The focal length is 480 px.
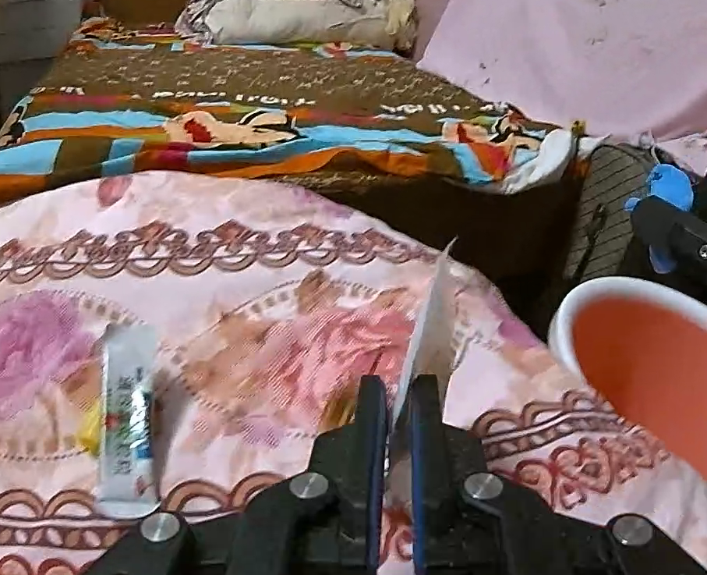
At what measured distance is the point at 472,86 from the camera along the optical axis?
1.548 m

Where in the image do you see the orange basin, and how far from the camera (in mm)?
(685,392), 411 mm

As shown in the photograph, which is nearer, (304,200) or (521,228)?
(304,200)

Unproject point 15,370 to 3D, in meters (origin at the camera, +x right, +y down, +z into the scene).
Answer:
(-0.155, 0.038, 0.178)

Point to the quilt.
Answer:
(14, 565)

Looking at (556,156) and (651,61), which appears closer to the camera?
(556,156)

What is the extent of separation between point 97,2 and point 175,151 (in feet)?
5.861

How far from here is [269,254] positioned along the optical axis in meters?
0.269

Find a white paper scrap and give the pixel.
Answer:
[432,335]

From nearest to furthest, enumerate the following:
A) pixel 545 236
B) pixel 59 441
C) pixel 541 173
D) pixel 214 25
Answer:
pixel 59 441 < pixel 541 173 < pixel 545 236 < pixel 214 25

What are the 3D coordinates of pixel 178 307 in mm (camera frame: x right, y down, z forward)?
(-88, 10, 230)

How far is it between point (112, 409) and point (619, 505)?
7.77 inches

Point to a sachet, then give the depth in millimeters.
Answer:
[125, 419], 159 millimeters

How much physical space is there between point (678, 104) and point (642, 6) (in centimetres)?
31.3

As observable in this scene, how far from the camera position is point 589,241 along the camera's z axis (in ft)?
2.845

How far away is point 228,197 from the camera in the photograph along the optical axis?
30.6 cm

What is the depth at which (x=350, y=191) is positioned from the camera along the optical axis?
0.695 m

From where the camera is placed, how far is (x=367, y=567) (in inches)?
2.52

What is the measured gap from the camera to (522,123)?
3.597ft

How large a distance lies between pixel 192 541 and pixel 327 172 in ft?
2.141

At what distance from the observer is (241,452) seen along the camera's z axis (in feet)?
0.572
